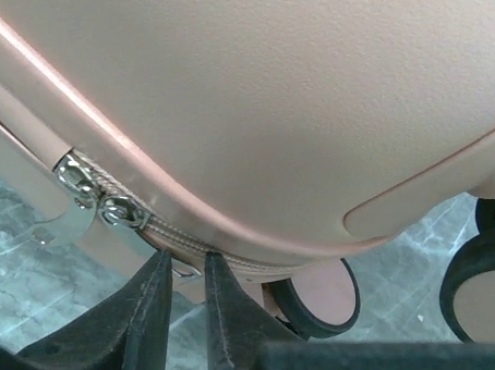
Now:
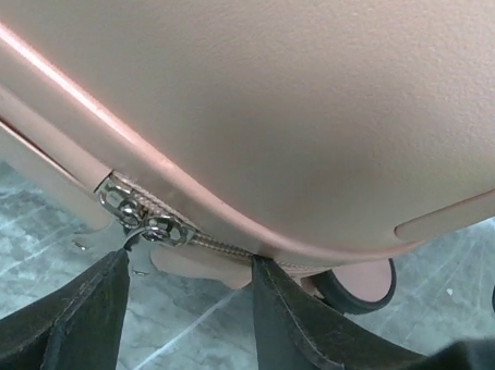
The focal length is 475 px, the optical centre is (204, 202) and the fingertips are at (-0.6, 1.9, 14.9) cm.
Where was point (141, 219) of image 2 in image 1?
[98, 199]
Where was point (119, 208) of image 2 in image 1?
[77, 186]
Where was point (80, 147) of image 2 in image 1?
[43, 124]
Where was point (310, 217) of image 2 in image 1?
[261, 202]
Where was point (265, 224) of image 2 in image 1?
[218, 208]
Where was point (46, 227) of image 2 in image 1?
[21, 225]
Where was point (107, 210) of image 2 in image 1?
[65, 189]
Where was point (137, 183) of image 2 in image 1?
[96, 162]
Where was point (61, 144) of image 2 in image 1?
[26, 121]
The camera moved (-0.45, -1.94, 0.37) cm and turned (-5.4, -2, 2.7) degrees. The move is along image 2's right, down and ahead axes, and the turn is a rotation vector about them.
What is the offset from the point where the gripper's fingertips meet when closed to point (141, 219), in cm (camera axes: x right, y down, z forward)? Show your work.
Match in image 1: (98, 199)
Lens distortion: small
Corrected for the turn = (98, 199) rotated by (5.4, 2, -2.7) degrees = (114, 159)
Shift in y = 159 - 219 = -60 px
Pixels from centre = 159 - 202 = -43 px
Depth = (focal length × move down - pixels from centre × move ahead) / shift = (475 × (-1.94) - (-43) × 0.37) / (-60) = (-921.5 - (-15.91)) / (-60) = -905.59 / (-60) = 15.1 cm
Right of the camera = (x - centre x) × depth / focal length = (141 - 204) × 15.1 / 475 = -2.0 cm
Down from the camera = (y - centre y) × depth / focal length = (219 - 202) × 15.1 / 475 = 0.5 cm
From the fingertips = (right, down, depth) - fingertips = (-2.0, 0.5, 15.1) - (-0.6, 1.9, 14.9) = (-1.4, -1.4, 0.2) cm
Between the fingers? maybe
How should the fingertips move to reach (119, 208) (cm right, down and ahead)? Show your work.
Match in image 1: (77, 186)
Lens distortion: small
Corrected for the turn = (77, 186) rotated by (5.4, 2, -2.7) degrees = (92, 147)
Shift in y = 147 - 208 = -61 px
Pixels from centre = 147 - 202 = -55 px
Depth = (focal length × move down - pixels from centre × move ahead) / shift = (475 × (-1.94) - (-55) × 0.37) / (-61) = (-921.5 - (-20.35)) / (-61) = -901.15 / (-61) = 14.8 cm
Right of the camera = (x - centre x) × depth / focal length = (119 - 204) × 14.8 / 475 = -2.6 cm
Down from the camera = (y - centre y) × depth / focal length = (208 - 202) × 14.8 / 475 = 0.2 cm
From the fingertips = (right, down, depth) - fingertips = (-2.6, 0.2, 14.8) - (-0.6, 1.9, 14.9) = (-2.0, -1.7, -0.1) cm
Between the fingers? maybe
